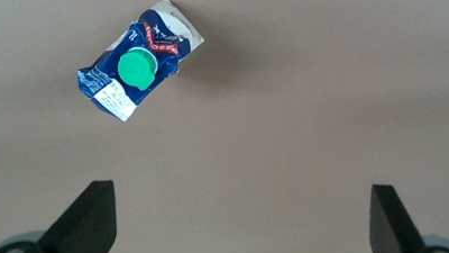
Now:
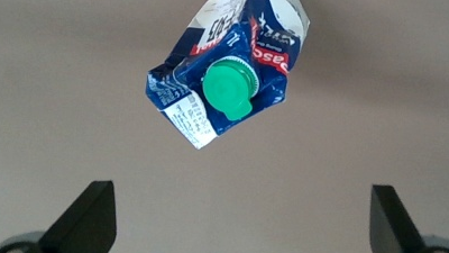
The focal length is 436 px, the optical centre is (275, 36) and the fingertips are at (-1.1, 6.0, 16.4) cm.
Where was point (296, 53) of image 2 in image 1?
[188, 49]
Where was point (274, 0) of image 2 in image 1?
[165, 17]
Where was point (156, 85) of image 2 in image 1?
[85, 77]
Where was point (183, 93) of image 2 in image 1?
[106, 82]
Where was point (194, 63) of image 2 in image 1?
[109, 55]
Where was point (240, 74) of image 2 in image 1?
[142, 56]
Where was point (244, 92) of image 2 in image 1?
[147, 68]
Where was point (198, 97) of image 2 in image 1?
[117, 82]
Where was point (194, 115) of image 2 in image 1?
[117, 95]
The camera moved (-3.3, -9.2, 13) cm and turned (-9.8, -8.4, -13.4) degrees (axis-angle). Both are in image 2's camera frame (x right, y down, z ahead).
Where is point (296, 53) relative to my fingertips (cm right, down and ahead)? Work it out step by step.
Match in image 1: (188, 49)
Lens distortion: small
With the camera's turn undone = (188, 49) rotated by (9.8, 8.4, 13.4) degrees = (260, -38)
Shift in y = -38 - 53 = -91 px
Pixels from centre = -38 - 36 = -74 px
Depth = (focal length × move down - pixels from centre × move ahead) / shift = (436 × (-9.2) - (-74) × 13) / (-91) = (-4011.2 - (-962)) / (-91) = -3049.2 / (-91) = 33.5 cm
Right of the camera = (x - centre x) × depth / focal length = (296 - 275) × 33.5 / 436 = 1.6 cm
Down from the camera = (y - centre y) × depth / focal length = (53 - 36) × 33.5 / 436 = 1.3 cm
Offset = (right, down, depth) - fingertips = (1.6, 1.3, 33.5) - (-1.1, 6.0, 16.4) = (2.7, -4.7, 17.1) cm
Between the fingers? no
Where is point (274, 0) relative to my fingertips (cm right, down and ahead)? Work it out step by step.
Match in image 1: (165, 17)
Lens distortion: small
With the camera's turn undone = (165, 17) rotated by (9.8, 8.4, 13.4) degrees = (245, -75)
Shift in y = -75 - 0 = -75 px
Pixels from centre = -75 - 36 = -111 px
Depth = (focal length × move down - pixels from centre × move ahead) / shift = (436 × (-9.2) - (-111) × 13) / (-75) = (-4011.2 - (-1443)) / (-75) = -2568.2 / (-75) = 34.2 cm
Right of the camera = (x - centre x) × depth / focal length = (274 - 275) × 34.2 / 436 = -0.1 cm
Down from the camera = (y - centre y) × depth / focal length = (0 - 36) × 34.2 / 436 = -2.8 cm
Offset = (right, down, depth) - fingertips = (-0.1, -2.8, 34.2) - (-1.1, 6.0, 16.4) = (1.0, -8.8, 17.8) cm
Between the fingers? no
